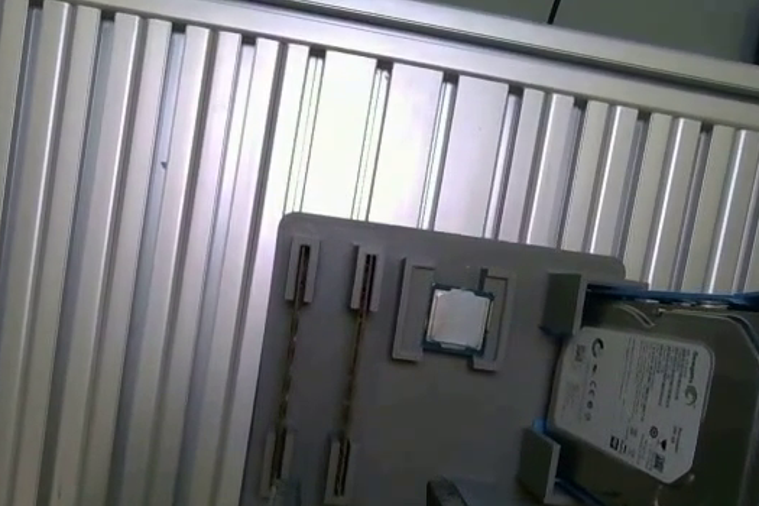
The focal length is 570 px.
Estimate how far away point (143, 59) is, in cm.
32.1
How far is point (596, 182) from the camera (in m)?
0.339
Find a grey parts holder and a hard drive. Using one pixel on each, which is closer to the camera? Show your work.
Grey parts holder: at (430, 414), depth ≈ 33.6 cm
Hard drive: at (664, 417), depth ≈ 23.8 cm
Comparison: 23.8 < 33.6
Closer to the camera: hard drive
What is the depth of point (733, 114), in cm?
33.9
